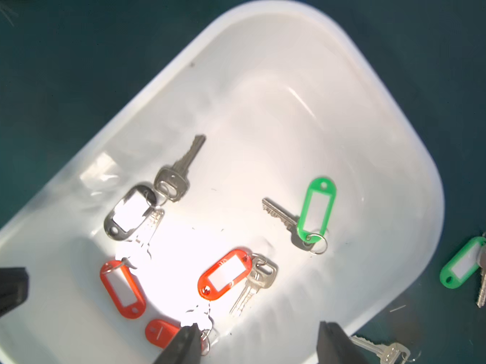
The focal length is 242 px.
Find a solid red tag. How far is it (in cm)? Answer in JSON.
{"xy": [160, 333], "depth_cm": 19.9}
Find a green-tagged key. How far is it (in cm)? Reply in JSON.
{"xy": [463, 266], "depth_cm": 20.2}
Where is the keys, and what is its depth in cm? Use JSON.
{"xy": [227, 274], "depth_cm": 19.5}
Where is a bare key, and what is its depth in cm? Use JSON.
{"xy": [384, 351], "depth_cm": 21.2}
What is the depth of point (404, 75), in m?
0.18
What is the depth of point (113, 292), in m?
0.19
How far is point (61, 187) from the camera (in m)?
0.12
